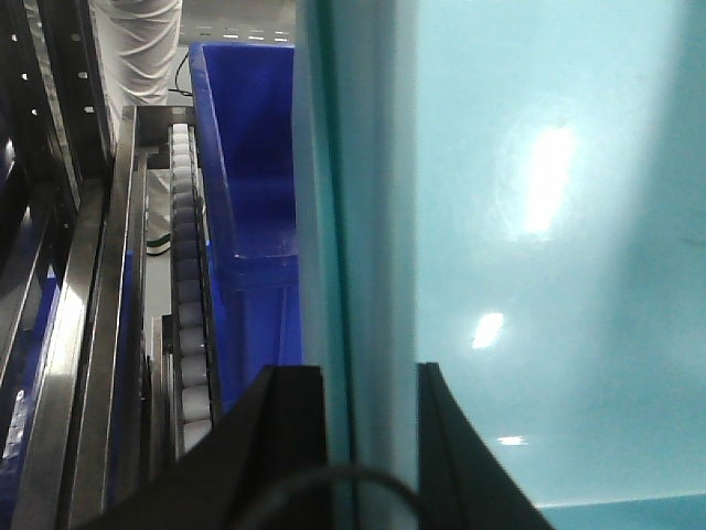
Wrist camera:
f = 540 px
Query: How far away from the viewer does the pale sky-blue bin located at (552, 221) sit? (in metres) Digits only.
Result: 0.176
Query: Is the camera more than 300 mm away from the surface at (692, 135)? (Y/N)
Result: N
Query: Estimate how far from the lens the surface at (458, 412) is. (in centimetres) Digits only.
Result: 9.3
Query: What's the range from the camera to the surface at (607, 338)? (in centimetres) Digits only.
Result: 19.2
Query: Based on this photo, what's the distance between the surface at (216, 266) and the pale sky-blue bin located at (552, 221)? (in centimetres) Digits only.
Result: 24.4
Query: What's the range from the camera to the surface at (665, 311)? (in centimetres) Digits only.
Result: 19.3
